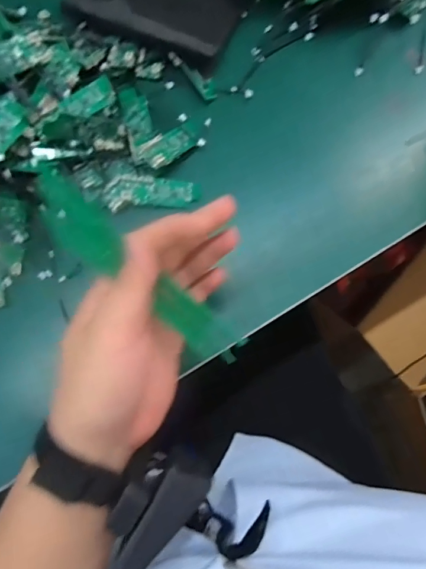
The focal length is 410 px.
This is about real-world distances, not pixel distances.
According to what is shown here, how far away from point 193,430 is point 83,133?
34.8cm

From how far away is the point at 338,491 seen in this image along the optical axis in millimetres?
293

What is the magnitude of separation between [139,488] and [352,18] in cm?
44.9

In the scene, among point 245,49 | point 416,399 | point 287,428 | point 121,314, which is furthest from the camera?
point 416,399

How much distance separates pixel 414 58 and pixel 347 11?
0.262ft

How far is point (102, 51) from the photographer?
0.37 metres

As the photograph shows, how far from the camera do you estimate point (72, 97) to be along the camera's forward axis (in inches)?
13.02

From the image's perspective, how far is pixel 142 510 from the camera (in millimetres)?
220

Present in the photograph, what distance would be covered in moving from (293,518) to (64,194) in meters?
0.30

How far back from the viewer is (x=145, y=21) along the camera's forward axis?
36.4 cm

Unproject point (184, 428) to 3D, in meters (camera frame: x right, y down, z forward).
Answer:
(-0.034, 0.172, 0.488)

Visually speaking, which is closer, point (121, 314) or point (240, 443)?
point (121, 314)

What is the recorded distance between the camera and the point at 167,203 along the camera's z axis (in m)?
0.35

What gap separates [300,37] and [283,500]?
408mm

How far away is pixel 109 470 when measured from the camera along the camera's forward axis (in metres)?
0.23

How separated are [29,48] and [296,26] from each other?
24.4 cm

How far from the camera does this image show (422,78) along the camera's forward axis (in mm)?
403

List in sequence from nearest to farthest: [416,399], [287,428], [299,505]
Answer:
[299,505] < [287,428] < [416,399]

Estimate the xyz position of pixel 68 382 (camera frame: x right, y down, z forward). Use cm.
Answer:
(-7.6, 5.2, 21.6)

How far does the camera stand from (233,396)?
1.703 ft

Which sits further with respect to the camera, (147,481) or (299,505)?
(299,505)

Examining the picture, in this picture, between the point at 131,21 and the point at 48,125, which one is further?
the point at 131,21

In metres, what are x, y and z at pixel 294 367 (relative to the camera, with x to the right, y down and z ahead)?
(0.107, 0.108, 0.532)
